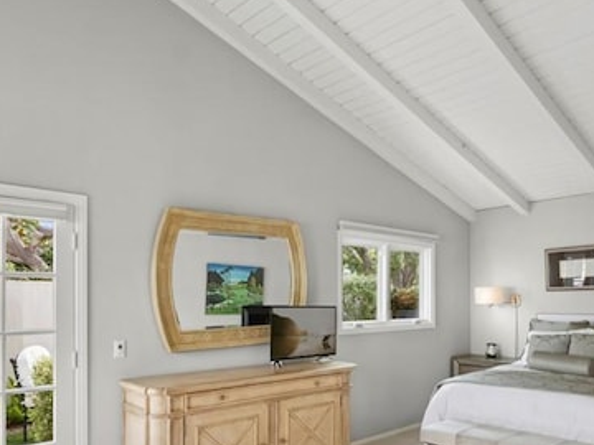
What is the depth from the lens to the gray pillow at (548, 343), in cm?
468.6
